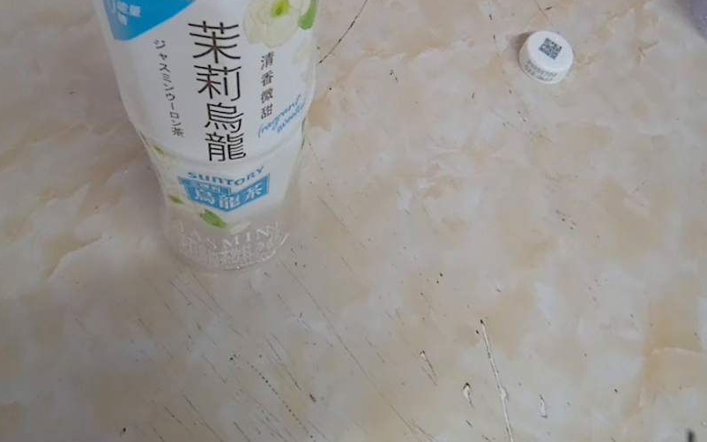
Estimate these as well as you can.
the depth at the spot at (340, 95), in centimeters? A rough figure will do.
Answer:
32
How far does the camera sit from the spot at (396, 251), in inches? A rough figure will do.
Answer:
12
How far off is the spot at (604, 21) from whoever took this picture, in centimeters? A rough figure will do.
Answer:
37
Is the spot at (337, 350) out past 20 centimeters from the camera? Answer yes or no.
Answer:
yes
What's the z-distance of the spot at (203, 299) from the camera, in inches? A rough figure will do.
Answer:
11
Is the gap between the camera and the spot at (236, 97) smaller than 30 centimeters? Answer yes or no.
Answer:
yes
